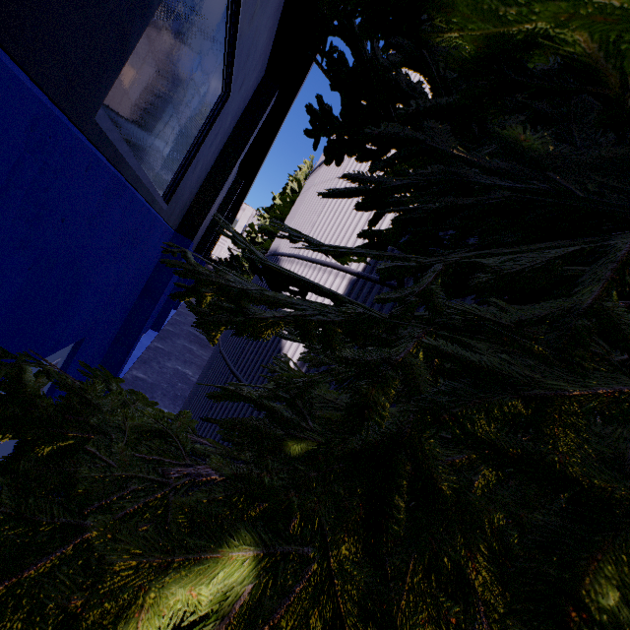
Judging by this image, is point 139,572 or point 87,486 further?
point 87,486

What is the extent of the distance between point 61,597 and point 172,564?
0.32m

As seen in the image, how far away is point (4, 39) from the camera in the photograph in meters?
1.44

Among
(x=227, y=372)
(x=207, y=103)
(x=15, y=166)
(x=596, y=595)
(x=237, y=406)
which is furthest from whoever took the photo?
(x=227, y=372)

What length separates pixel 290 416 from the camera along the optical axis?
230 cm

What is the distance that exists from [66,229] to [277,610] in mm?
3342

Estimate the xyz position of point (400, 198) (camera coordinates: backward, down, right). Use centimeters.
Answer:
(-311, -115, 84)

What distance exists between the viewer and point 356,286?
19.2ft

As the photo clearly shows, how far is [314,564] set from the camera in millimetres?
1344

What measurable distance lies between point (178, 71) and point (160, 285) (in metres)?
5.88

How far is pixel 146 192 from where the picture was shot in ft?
14.7

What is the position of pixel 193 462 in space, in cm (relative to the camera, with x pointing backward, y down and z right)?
(-158, 74, -61)

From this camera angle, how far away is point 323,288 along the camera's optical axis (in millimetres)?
2305

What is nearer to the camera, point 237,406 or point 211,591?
point 211,591

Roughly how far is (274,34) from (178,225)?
16.4ft

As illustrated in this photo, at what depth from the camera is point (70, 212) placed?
9.19 ft

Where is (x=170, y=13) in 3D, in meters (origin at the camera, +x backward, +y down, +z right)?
(-2.89, -2.77, -1.33)

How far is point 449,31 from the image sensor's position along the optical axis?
33.9 inches

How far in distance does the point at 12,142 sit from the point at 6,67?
16.3 inches

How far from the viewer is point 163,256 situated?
334 inches

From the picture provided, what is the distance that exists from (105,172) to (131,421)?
2.55m

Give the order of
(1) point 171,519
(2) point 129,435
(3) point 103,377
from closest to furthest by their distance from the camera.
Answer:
(1) point 171,519 → (2) point 129,435 → (3) point 103,377

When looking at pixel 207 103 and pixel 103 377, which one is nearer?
pixel 103 377
